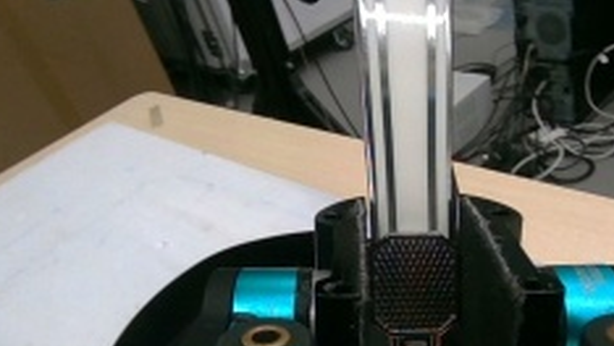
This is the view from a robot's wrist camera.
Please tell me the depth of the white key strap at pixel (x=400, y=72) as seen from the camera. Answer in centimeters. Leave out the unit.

8.2

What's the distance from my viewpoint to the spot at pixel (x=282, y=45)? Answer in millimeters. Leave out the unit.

1484

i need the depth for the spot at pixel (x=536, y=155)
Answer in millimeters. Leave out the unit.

1538

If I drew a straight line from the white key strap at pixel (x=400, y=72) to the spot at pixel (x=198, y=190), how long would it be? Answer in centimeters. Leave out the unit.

38.0

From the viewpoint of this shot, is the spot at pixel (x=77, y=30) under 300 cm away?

yes

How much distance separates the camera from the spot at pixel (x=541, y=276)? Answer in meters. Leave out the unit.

0.070

